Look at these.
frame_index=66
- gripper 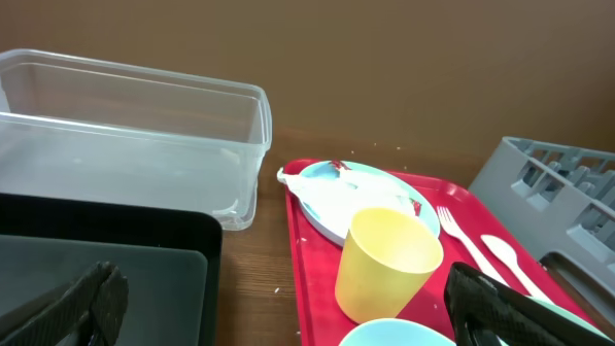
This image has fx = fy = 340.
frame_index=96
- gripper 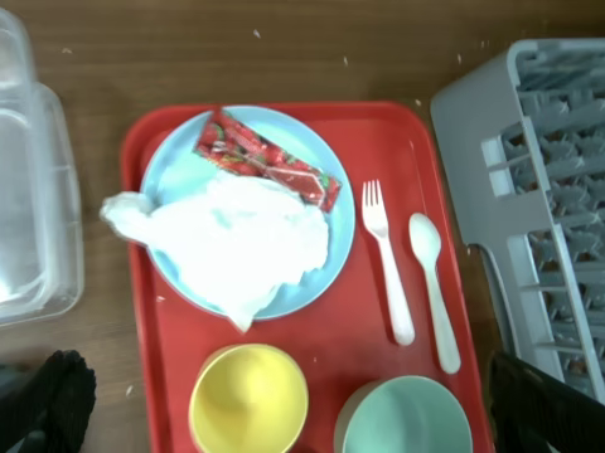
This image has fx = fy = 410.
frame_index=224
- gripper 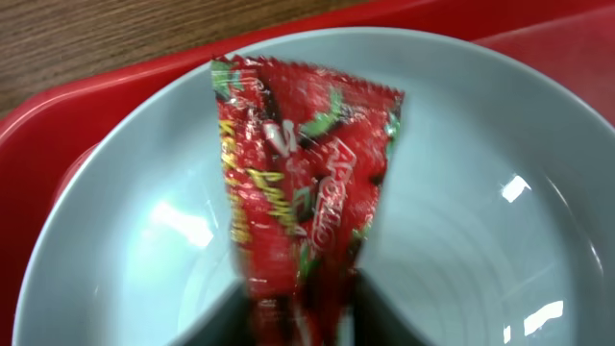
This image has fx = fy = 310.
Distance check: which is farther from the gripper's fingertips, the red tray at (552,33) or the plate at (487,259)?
The red tray
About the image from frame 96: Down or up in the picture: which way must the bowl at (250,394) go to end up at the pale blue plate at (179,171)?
Up
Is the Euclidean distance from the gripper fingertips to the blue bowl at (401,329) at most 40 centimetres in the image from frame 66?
Yes
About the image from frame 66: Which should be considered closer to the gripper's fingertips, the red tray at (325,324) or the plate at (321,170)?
The red tray
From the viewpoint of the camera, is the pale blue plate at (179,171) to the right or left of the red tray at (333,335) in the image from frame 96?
Left
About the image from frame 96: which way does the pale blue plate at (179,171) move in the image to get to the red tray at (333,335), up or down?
Down
